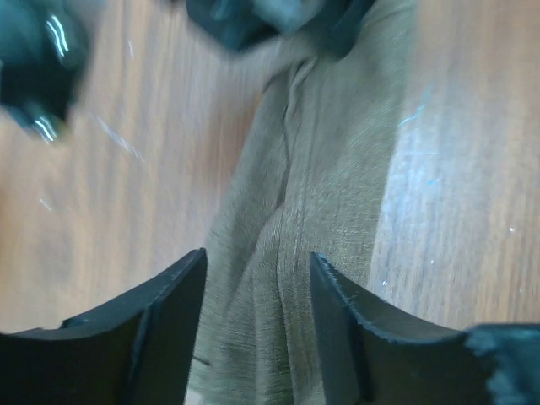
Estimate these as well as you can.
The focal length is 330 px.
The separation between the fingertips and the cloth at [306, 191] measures 5 cm.
